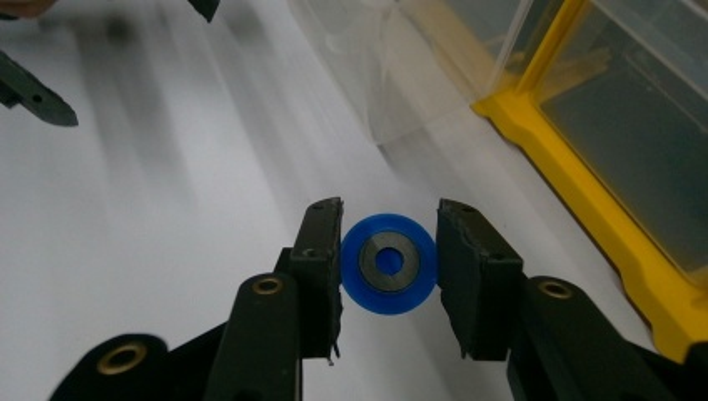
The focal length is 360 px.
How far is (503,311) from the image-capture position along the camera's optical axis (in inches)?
2.84

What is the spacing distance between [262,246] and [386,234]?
0.116m

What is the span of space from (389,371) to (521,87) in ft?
0.514

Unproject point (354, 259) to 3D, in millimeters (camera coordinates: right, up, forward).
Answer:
(1, -14, 88)

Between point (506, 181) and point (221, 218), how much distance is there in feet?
0.517

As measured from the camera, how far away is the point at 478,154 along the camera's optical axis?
0.206 meters

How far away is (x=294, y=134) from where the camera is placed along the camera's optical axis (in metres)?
0.215

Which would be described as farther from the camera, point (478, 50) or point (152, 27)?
point (152, 27)

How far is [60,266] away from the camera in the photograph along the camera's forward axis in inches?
7.42

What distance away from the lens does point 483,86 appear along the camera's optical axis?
179mm

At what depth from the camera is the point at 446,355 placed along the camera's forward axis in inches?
6.53

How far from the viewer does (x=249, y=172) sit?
0.206 m

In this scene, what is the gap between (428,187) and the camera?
19.9 centimetres

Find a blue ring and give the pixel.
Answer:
(389, 264)

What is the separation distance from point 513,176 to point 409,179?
0.189ft

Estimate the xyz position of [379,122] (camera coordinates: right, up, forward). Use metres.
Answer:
(0.013, 0.037, 0.169)

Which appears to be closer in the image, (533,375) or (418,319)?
(533,375)

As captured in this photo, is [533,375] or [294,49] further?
[294,49]
